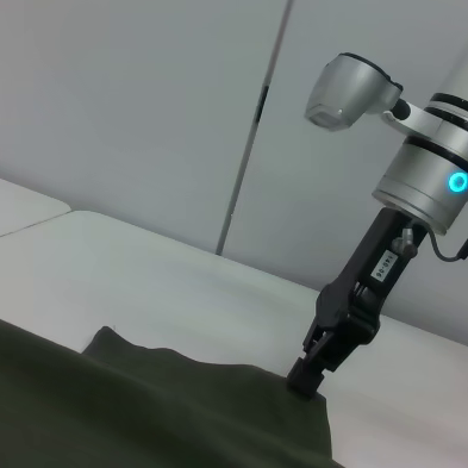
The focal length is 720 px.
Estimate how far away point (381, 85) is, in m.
0.48
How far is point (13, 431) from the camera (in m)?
0.41
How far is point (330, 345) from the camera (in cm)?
50.7
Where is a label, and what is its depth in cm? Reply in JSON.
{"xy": [388, 260], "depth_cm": 49.1}
